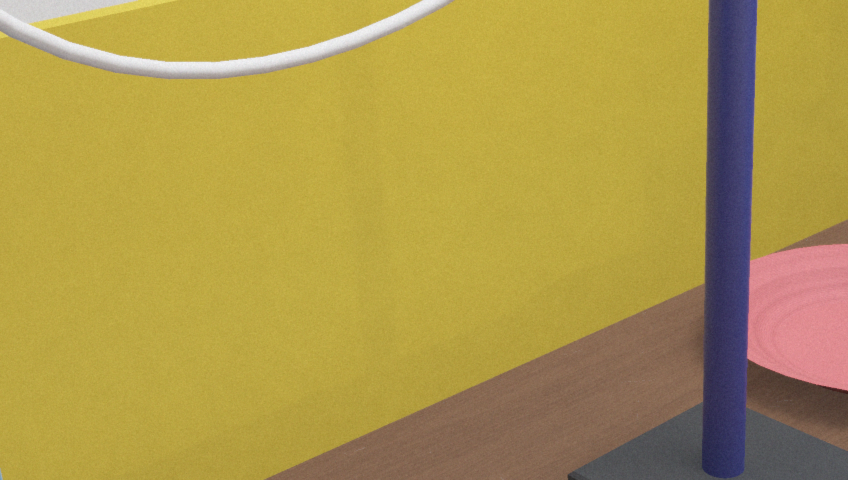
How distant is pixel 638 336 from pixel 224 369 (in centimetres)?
26.6

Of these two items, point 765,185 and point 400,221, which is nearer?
point 400,221

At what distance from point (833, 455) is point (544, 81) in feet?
1.364

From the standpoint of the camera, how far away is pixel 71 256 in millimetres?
821

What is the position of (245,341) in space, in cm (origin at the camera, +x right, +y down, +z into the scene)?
(-11.5, 6.6, 91.6)

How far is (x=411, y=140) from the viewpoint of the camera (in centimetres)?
95.8

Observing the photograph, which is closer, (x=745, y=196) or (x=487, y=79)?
(x=745, y=196)

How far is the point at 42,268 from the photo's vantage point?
811 mm

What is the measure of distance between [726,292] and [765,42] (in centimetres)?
58.1

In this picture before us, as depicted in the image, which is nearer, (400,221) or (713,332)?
(713,332)

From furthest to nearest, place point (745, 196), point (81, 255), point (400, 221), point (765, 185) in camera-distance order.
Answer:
point (765, 185) → point (400, 221) → point (81, 255) → point (745, 196)

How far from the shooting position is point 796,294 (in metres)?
0.867

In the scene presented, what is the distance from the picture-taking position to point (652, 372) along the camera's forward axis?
0.805m

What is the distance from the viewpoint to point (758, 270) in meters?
0.874

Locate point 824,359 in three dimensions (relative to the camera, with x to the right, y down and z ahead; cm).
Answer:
(22.6, 6.7, 79.8)

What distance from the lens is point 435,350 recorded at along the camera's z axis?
40.33 inches

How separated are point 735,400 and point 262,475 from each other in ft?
1.312

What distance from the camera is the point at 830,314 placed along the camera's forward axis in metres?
0.850

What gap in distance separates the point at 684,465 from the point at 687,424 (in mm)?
39

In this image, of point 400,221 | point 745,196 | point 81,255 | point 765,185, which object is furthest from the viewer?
point 765,185

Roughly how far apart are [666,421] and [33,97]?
384mm

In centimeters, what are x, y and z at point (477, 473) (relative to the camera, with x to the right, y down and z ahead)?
(2.7, 11.9, 71.8)

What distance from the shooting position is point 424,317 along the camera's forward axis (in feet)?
3.310
